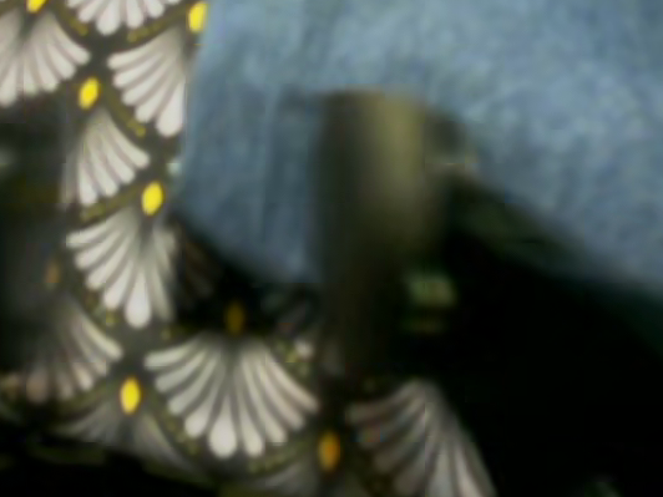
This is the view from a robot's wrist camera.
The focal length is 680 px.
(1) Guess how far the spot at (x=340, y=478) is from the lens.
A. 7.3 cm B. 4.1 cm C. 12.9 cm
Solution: C
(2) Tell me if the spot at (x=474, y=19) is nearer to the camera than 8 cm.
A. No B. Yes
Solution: A
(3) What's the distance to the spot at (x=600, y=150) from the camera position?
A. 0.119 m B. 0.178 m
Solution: A
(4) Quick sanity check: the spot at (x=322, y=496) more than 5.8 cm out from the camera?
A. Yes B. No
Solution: A
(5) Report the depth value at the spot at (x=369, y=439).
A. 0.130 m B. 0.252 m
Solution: A
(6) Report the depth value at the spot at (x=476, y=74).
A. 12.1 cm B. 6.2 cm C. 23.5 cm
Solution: A
